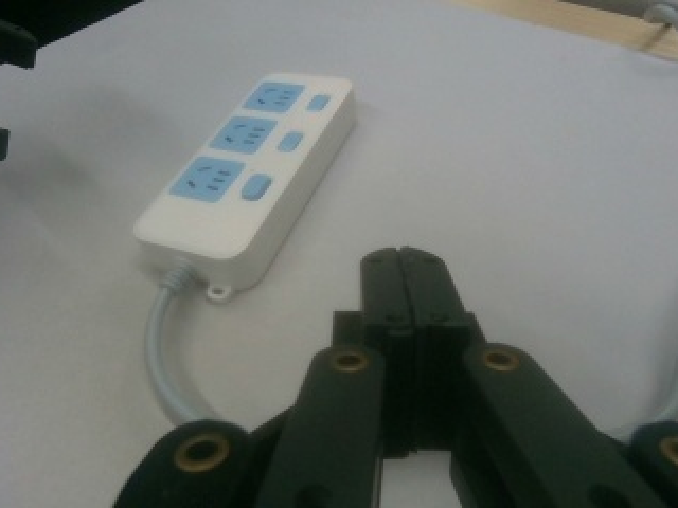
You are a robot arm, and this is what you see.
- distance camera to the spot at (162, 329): 0.22 m
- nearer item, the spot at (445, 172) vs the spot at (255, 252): The spot at (255, 252)
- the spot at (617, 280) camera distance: 0.22 m
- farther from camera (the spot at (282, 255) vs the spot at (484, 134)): The spot at (484, 134)
